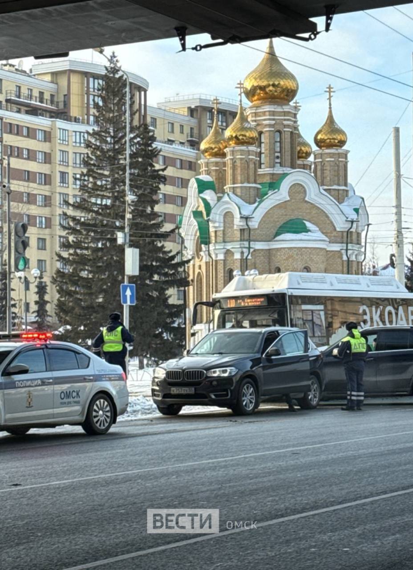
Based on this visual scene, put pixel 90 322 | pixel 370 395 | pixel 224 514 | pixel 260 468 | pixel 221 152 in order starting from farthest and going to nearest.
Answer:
pixel 221 152 > pixel 90 322 > pixel 370 395 > pixel 260 468 > pixel 224 514

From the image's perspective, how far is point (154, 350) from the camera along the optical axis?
58.5 meters

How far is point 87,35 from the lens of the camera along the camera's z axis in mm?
14281

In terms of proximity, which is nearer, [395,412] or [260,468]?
[260,468]

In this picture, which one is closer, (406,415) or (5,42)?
(5,42)

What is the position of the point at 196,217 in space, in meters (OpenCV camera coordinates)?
(-0.66, -4.66, 70.19)

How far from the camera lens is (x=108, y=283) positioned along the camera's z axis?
60031 mm

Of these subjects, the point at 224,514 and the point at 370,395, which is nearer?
the point at 224,514

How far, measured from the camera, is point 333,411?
2078 centimetres

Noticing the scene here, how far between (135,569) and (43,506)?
256 centimetres

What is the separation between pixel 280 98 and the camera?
69.4m

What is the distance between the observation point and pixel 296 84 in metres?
68.8

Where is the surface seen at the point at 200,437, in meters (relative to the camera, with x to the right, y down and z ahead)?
(-0.08, 2.22, 14.89)

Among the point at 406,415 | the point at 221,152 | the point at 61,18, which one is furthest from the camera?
the point at 221,152

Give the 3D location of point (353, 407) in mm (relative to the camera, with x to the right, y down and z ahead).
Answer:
(2988, 2499, 20828)

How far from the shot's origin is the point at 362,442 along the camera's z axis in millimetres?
13602

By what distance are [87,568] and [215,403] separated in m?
12.8

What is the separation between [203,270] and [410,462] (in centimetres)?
5775

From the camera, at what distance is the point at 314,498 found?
888 centimetres

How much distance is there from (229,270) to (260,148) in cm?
1016

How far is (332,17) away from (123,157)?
170 feet

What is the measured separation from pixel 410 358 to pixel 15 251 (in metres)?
10.1

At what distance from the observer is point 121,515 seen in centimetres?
810
